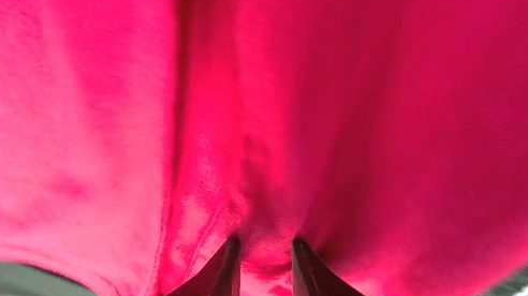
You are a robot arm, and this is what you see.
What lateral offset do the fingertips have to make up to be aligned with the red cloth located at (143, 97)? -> Left: 33 millimeters
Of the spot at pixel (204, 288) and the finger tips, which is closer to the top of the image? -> The finger tips
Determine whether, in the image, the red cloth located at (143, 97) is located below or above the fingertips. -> Above
